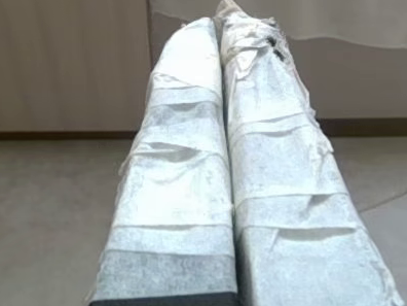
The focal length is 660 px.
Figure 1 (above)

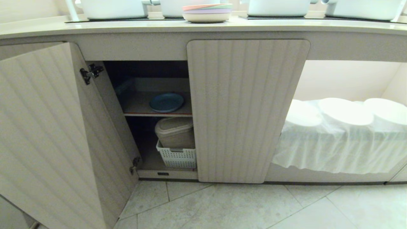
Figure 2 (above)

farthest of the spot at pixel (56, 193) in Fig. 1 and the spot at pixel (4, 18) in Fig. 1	the spot at pixel (56, 193) in Fig. 1
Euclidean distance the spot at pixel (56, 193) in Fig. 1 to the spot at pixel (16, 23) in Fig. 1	24.7 centimeters
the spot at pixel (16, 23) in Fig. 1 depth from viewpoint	72.6 centimeters
